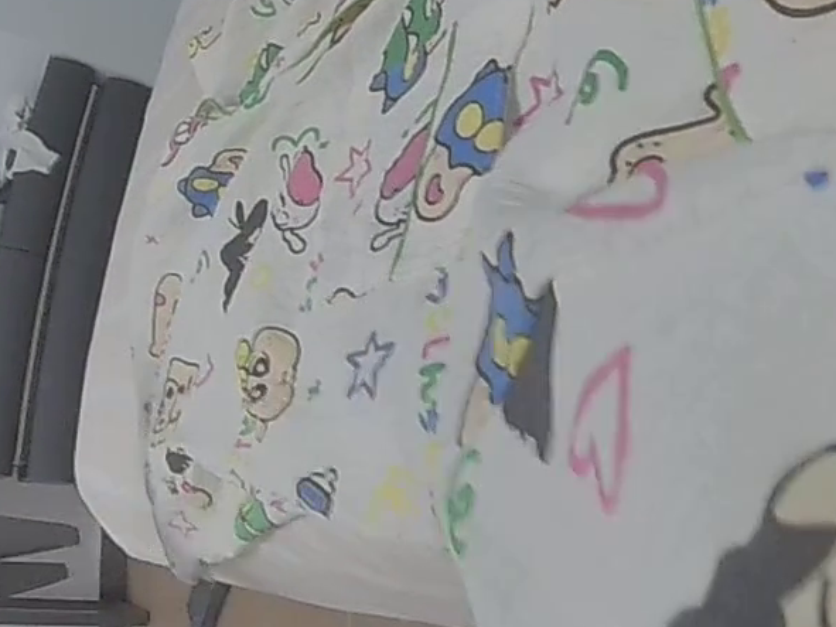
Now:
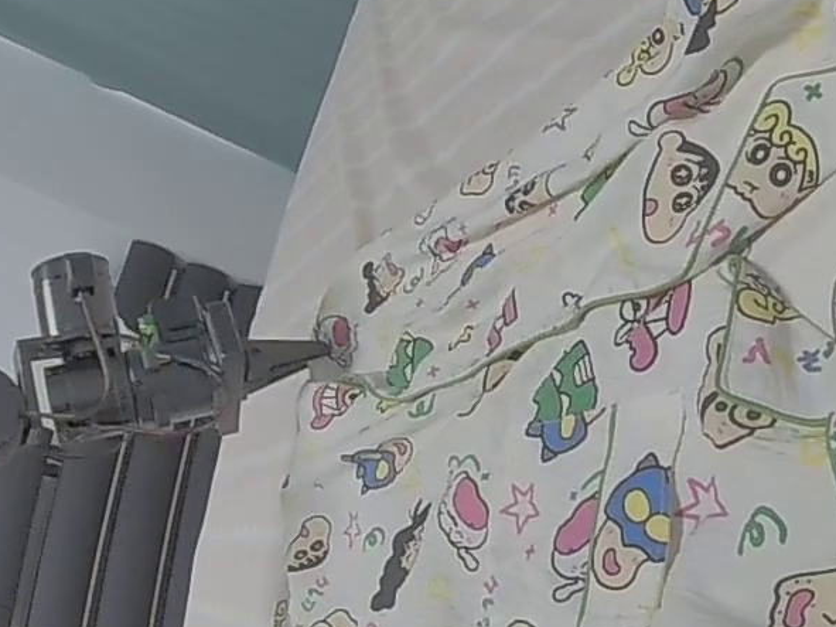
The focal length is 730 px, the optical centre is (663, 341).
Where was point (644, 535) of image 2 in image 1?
[473, 150]
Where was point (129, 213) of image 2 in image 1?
[46, 26]
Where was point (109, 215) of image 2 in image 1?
[26, 32]
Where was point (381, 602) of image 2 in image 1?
[219, 326]
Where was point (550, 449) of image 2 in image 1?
[392, 97]
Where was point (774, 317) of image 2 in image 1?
out of view
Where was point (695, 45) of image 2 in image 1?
out of view
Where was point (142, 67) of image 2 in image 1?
out of view
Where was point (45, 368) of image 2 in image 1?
moved
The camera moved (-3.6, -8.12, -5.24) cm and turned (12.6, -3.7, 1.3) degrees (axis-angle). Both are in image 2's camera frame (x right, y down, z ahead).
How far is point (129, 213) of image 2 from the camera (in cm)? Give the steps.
In image 1: (46, 26)
Lens distortion: too large to triangulate
Depth ≈ 193.8 cm
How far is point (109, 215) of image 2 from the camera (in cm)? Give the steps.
In image 1: (26, 32)
Lens distortion: too large to triangulate
Depth ≈ 188.9 cm
